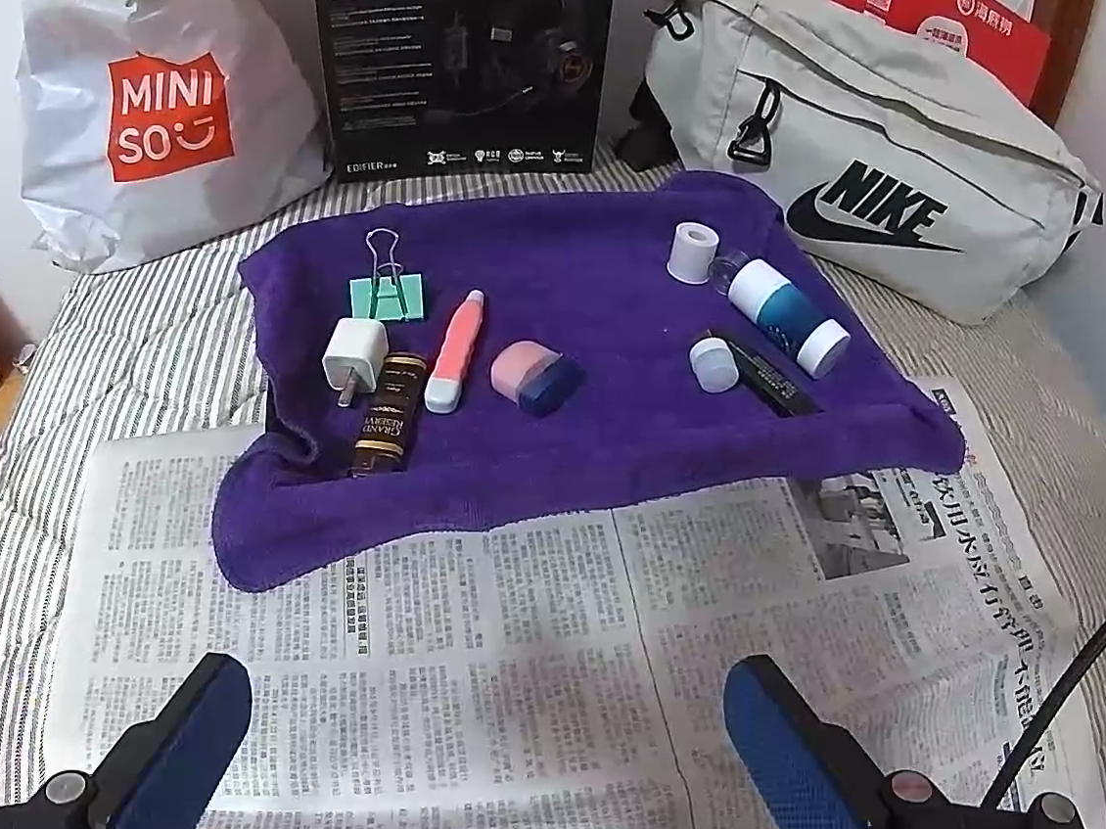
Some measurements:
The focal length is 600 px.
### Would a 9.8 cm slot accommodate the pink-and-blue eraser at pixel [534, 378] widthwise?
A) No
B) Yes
B

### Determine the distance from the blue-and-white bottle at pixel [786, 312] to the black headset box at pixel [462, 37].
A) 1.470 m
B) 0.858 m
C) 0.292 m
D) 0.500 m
C

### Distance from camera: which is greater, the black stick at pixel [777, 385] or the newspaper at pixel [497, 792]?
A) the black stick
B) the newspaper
A

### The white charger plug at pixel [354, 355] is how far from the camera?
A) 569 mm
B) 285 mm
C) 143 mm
B

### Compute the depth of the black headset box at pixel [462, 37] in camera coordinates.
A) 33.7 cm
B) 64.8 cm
A

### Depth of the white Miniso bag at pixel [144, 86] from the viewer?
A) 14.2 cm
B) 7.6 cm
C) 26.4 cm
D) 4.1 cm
C

